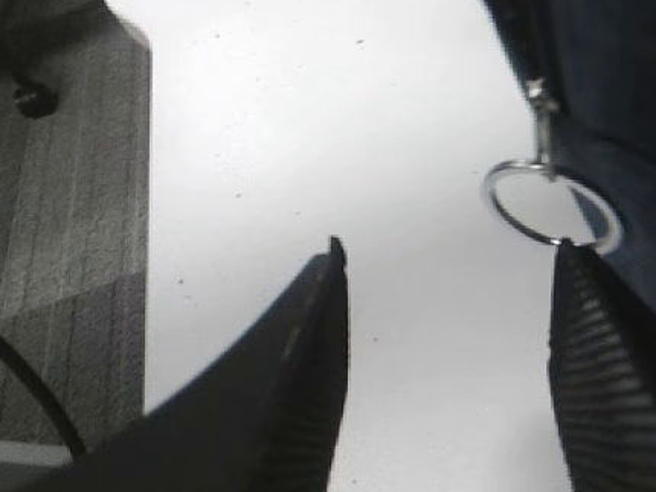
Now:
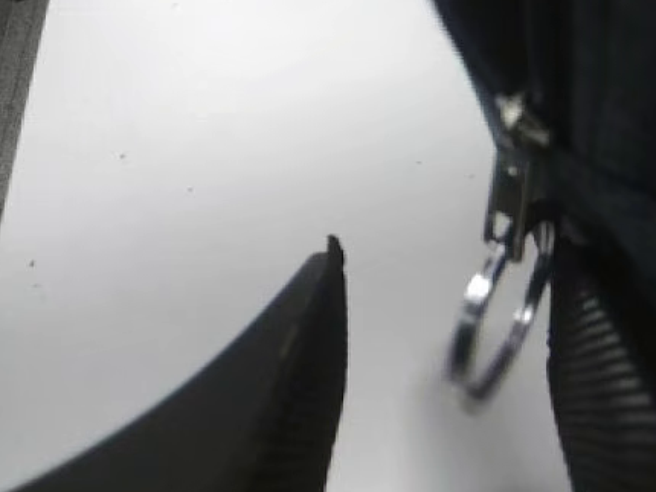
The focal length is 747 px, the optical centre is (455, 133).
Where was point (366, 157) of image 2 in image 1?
[430, 174]
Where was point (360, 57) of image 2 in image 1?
[413, 101]
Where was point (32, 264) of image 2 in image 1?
[182, 284]
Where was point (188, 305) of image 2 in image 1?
hidden
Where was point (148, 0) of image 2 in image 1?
[235, 79]
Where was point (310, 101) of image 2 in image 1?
[379, 138]
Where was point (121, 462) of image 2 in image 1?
on the gripper
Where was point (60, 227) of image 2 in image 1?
[198, 255]
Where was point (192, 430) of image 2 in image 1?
on the gripper
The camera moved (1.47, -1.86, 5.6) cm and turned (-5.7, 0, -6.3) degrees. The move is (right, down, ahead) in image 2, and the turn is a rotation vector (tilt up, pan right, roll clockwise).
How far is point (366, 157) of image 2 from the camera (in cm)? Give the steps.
Same point in image 1: (430, 174)
Lens distortion: small
With the camera's turn undone = (430, 174) rotated by (5.7, 0, 6.3) degrees = (430, 97)
Shift in x = 430 − 366 = 64 px
Pixels from centre = 430 − 455 = -25 px
Depth = (focal length × move right − pixels from centre × move ahead) / shift = (747 × 1.47 − (-25) × 5.6) / 64 = (1098.09 − (-140)) / 64 = 1238.09 / 64 = 19.3 cm
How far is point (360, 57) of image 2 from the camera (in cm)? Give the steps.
Same point in image 1: (413, 101)
Lens distortion: small
With the camera's turn undone = (413, 101) rotated by (5.7, 0, 6.3) degrees = (421, 22)
Shift in x = 421 − 360 = 61 px
Pixels from centre = 421 − 455 = -34 px
Depth = (focal length × move right − pixels from centre × move ahead) / shift = (747 × 1.47 − (-34) × 5.6) / 61 = (1098.09 − (-190.4)) / 61 = 1288.49 / 61 = 21.1 cm
